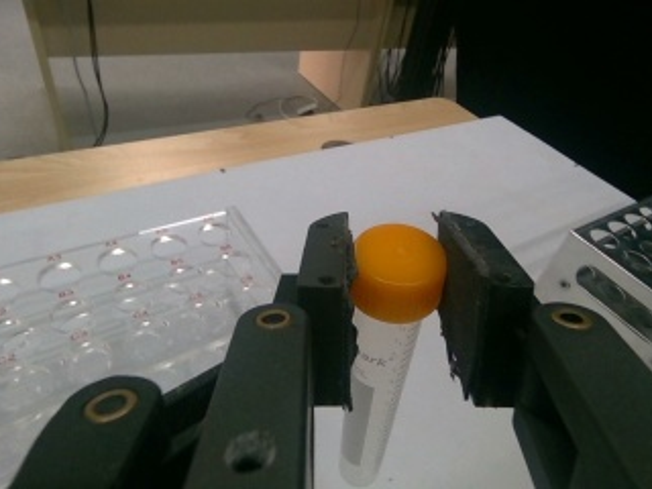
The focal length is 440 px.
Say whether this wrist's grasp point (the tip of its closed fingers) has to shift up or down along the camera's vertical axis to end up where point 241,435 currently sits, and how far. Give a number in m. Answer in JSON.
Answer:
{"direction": "down", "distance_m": 0.019}

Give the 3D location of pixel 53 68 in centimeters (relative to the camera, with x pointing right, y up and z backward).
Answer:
(-79.4, 51.6, -132.5)

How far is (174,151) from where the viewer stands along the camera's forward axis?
44.4cm

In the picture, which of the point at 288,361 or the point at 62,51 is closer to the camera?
the point at 288,361

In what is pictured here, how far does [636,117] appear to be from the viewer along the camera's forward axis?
94.5cm

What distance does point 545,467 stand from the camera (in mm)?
64

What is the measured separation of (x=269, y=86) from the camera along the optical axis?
7.087ft

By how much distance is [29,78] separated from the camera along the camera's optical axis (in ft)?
6.08

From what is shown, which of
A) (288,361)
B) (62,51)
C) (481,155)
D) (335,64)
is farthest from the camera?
(335,64)

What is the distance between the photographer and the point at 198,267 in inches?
8.48

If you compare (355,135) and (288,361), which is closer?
(288,361)

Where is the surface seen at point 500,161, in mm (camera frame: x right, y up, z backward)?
(198, 94, -493)

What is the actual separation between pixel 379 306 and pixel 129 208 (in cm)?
30.9

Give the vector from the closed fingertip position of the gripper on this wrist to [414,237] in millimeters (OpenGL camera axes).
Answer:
(3, 3, 20)

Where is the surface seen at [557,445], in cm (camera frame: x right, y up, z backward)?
(3.5, -3.0, -6.5)

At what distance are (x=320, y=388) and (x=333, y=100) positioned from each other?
2.15m

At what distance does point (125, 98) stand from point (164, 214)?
175.5cm

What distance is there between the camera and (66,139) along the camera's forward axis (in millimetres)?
1489

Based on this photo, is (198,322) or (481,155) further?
(481,155)

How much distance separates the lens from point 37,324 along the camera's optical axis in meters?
0.18

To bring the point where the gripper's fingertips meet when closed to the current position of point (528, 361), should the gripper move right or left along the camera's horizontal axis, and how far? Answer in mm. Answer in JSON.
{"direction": "right", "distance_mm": 18}

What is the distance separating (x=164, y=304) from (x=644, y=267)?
0.28 m

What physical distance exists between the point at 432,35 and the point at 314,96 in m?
0.85

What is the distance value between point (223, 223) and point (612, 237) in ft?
0.82

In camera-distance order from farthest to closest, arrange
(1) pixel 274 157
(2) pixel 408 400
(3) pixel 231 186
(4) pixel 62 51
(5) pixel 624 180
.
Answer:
(4) pixel 62 51
(5) pixel 624 180
(1) pixel 274 157
(3) pixel 231 186
(2) pixel 408 400

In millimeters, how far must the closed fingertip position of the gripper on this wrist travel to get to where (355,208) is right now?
280

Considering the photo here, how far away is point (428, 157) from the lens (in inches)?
18.62
